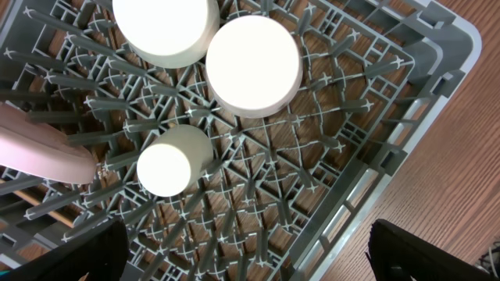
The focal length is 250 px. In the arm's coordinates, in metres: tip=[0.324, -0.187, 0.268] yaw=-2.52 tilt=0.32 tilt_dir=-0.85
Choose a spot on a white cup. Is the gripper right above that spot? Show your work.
White cup: at (174, 159)
Going straight down, the gripper lands at: (255, 144)
Error right in the picture ≈ -0.081 m
Error up in the picture ≈ -0.003 m
Picture right, in the arm's axes = (cos(yaw), sin(yaw)) = (cos(-2.52), sin(-2.52)) = (-0.813, -0.582)
Picture up, in the arm's axes = (-sin(yaw), cos(yaw)) = (0.582, -0.813)
Move = error right × picture right + error up × picture up = -0.081 × (-0.813, -0.582) + (-0.003) × (0.582, -0.813) = (0.064, 0.050) m
Goal = tip + move = (0.324, -0.187) + (0.064, 0.050) = (0.388, -0.137) m
Distance to move = √(0.064² + 0.050²) = 0.081 m
Lined up (within 0.02 m)? 0.081 ≥ 0.02, so no
